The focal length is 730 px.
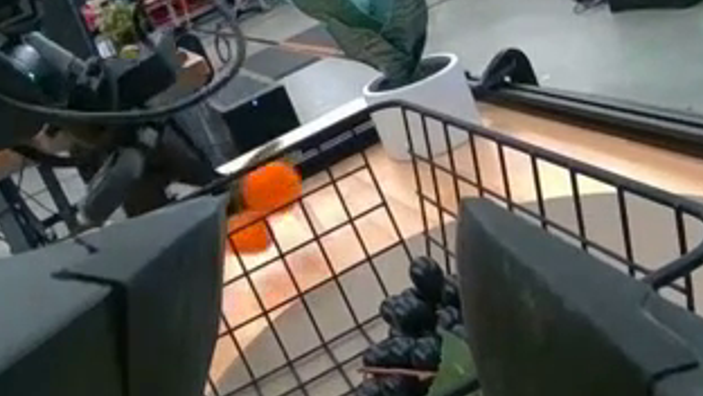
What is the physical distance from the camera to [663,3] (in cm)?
430.4

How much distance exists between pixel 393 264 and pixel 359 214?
0.104 metres

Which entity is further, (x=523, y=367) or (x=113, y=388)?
(x=523, y=367)

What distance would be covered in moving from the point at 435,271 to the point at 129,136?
25.1 cm

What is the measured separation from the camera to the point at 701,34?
3891 mm

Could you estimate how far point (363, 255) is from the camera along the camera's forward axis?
0.578 m

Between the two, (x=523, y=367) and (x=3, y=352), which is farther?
(x=523, y=367)

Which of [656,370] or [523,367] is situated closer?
[656,370]

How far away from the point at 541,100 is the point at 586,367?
2.306 ft

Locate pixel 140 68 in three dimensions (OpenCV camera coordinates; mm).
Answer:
(-153, -93, 506)

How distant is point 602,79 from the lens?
3794mm

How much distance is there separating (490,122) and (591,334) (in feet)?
2.362

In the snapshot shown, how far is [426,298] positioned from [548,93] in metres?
0.391

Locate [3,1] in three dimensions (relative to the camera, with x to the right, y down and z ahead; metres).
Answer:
(-0.247, -0.139, 0.479)

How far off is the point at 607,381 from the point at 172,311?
1.60 inches

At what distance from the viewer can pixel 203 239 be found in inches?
3.41

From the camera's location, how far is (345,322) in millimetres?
501

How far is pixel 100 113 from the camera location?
1.575 ft

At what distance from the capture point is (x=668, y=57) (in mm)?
3769

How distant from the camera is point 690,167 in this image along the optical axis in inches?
21.43

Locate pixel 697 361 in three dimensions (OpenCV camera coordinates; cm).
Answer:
(2.7, 1.3, 6.2)
